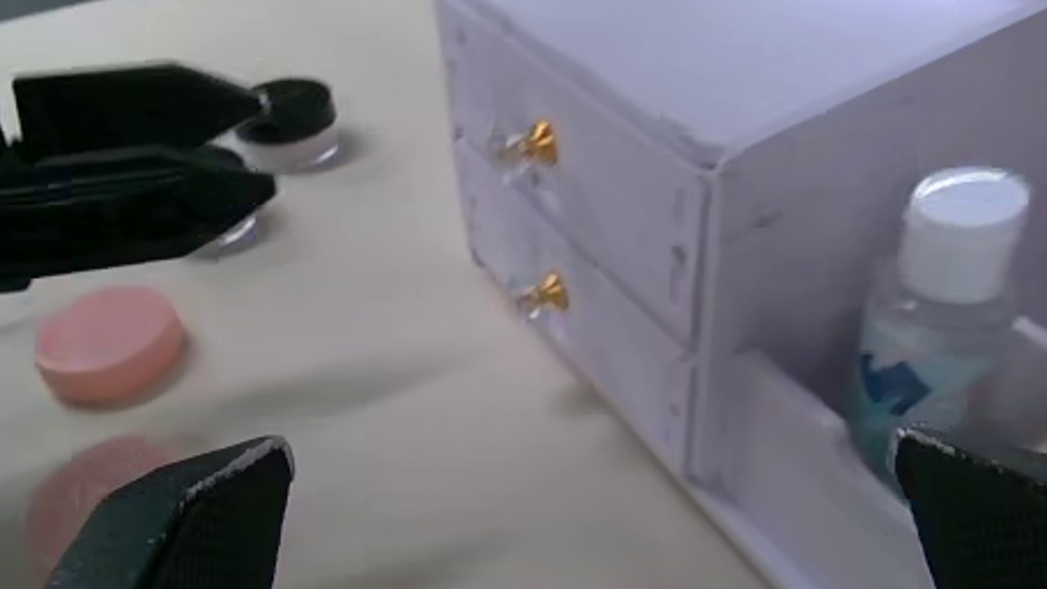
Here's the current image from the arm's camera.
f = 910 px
[request] If a line-scan sensor read this frame column by column starting from the left edge, which would it capture first, the black jar located at 286,118 or the pink compact located at 111,346? Answer in JSON.
[reply] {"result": "the pink compact"}
[request] If the image is given a quarter turn counterclockwise, would the black jar located at 286,118 end up below or above the pink compact located at 111,346? Answer in JSON.
[reply] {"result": "above"}
